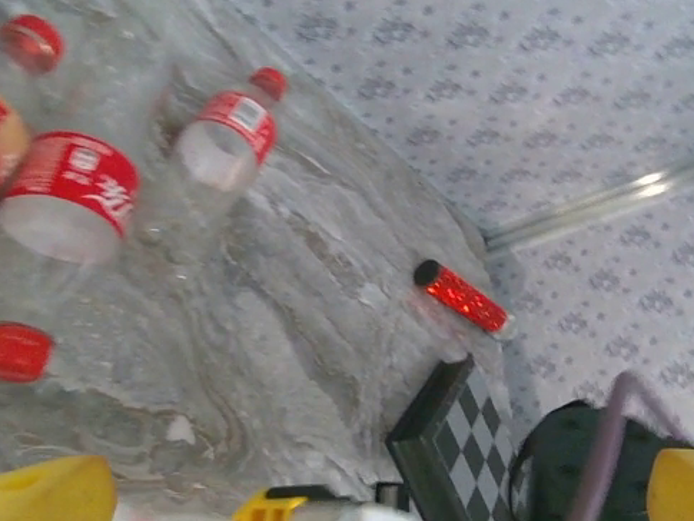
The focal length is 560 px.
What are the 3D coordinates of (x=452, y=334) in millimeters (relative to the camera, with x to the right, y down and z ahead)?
(142, 99, 748)

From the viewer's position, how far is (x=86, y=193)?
296 millimetres

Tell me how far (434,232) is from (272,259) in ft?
1.184

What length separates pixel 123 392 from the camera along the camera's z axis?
0.345 meters

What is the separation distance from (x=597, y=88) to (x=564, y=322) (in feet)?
1.251

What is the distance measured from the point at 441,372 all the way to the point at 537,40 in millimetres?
406

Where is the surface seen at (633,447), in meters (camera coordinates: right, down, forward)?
(0.113, 0.074, 0.214)

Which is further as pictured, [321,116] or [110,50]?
[321,116]

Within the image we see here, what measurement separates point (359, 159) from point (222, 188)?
272 mm

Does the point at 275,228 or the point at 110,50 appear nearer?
the point at 110,50

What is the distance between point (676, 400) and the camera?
77.0 centimetres

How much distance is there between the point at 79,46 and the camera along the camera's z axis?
1.310 ft

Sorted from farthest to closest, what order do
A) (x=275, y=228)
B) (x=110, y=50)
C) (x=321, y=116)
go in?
(x=321, y=116) → (x=275, y=228) → (x=110, y=50)

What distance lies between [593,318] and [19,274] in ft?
2.673

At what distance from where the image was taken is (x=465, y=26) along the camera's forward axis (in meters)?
0.636

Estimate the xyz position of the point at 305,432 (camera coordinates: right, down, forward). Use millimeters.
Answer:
(-34, 142, 460)

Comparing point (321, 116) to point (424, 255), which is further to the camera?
point (424, 255)

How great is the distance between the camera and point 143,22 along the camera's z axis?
0.463 metres

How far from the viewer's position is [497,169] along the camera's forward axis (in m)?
0.870

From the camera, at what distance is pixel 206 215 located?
1.478 ft

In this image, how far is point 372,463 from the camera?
0.518 m

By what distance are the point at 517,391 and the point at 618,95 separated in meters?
0.482

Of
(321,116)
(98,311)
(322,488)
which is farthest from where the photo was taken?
(321,116)
